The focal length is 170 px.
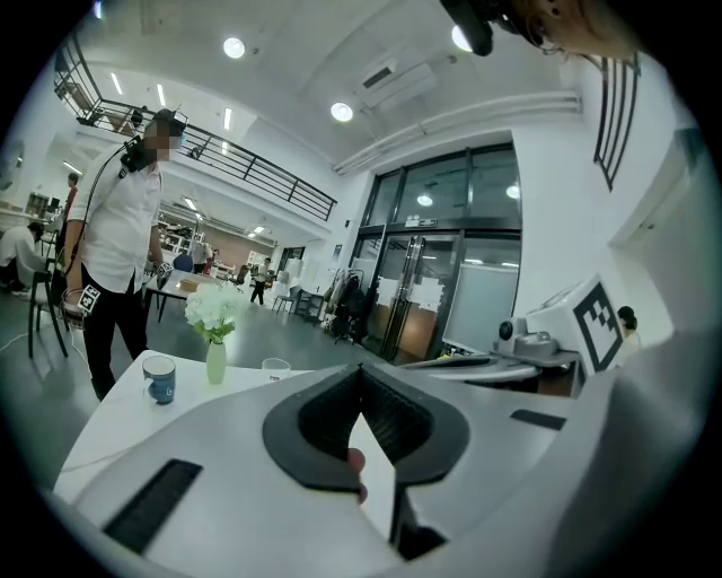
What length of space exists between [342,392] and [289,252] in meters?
5.605

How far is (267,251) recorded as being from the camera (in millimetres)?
5012

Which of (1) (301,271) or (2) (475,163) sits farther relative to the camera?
(1) (301,271)

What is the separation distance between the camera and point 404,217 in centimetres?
339.7

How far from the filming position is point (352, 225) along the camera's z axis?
403.0 cm

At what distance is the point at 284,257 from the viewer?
5085mm

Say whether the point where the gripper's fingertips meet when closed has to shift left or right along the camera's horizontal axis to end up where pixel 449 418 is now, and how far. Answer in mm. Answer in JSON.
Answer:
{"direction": "right", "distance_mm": 27}

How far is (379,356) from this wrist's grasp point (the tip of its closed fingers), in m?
3.189

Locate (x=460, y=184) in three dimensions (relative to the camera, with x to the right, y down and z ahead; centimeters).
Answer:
(189.5, -181.5, 258.1)

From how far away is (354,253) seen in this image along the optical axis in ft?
13.705

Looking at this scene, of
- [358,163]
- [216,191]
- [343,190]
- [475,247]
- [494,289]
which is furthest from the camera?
[343,190]

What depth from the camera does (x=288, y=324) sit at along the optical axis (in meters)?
3.313

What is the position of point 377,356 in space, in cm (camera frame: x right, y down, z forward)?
(36.2, 136.4, 299.3)

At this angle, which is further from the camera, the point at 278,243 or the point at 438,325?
the point at 278,243

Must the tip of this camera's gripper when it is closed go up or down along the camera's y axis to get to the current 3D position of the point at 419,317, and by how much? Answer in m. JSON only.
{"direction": "down", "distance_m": 0.525}

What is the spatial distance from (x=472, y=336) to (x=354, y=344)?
213.0 cm

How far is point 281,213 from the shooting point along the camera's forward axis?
3747mm

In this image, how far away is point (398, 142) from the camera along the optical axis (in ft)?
10.276

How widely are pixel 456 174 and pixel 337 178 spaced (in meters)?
3.331

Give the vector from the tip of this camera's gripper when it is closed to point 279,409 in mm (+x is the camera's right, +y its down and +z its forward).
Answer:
(-40, -1, -53)

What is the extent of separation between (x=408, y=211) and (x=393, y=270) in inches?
51.99

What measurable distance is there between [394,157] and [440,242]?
2445mm

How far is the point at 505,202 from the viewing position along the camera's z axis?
6.459 feet

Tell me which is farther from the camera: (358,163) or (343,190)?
(343,190)

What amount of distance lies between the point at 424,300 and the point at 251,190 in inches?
166.82

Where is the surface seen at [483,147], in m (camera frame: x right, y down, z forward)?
(2.436, -2.639, 2.298)

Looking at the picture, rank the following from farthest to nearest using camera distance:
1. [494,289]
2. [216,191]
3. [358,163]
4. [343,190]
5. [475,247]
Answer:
[343,190] > [358,163] > [216,191] > [475,247] > [494,289]
